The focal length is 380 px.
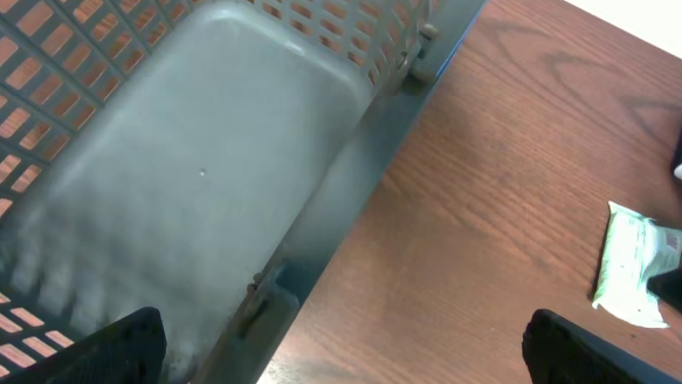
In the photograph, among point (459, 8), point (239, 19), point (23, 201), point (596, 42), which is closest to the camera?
point (459, 8)

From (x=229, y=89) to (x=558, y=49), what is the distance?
41.3 cm

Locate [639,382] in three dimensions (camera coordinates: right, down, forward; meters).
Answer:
(0.048, 0.031, 0.061)

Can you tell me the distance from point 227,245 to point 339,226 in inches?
10.52

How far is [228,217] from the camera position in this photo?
37.5 cm

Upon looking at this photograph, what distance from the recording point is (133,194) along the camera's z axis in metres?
0.372

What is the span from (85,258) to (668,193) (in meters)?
0.639

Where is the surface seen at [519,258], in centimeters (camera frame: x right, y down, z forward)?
(19.5, 7.2, 41.2)

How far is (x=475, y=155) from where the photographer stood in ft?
1.437

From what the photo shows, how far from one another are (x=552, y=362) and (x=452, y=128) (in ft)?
1.268

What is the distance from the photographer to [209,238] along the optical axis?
0.369 metres

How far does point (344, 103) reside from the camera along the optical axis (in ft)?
1.359

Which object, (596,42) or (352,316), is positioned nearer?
(352,316)

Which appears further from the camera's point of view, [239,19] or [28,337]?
[239,19]

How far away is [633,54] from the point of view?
0.493 m

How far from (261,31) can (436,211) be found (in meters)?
0.279

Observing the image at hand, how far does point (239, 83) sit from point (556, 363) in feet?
1.294

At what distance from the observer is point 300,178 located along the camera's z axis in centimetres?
39.1

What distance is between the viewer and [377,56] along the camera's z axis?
1.235 feet

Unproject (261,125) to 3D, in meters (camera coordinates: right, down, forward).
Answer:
(-0.084, -0.069, 0.400)

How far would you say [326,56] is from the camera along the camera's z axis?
0.414m

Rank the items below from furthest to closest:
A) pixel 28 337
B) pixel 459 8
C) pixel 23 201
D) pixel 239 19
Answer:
pixel 239 19, pixel 23 201, pixel 28 337, pixel 459 8

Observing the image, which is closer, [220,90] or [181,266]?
[181,266]
